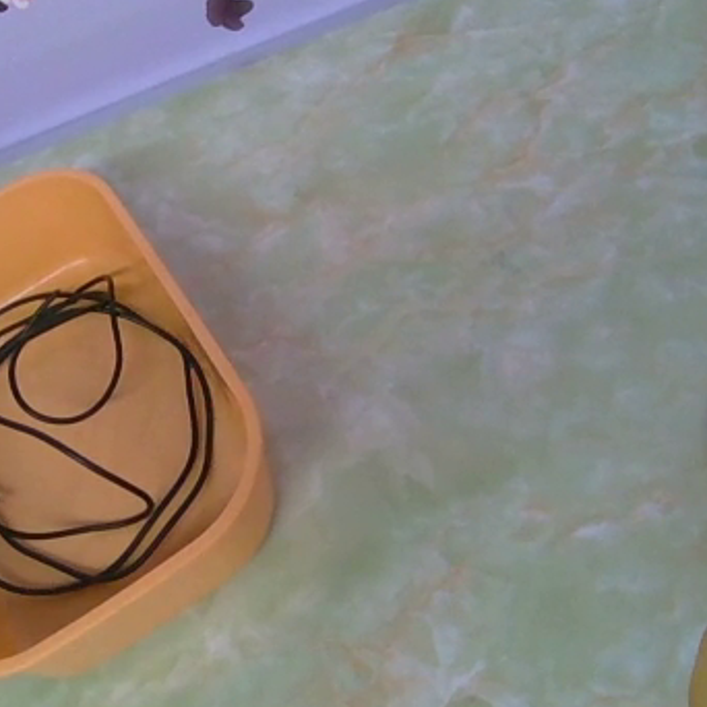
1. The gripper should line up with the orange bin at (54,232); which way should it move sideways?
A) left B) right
A
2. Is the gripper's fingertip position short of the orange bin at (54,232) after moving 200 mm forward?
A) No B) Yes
B
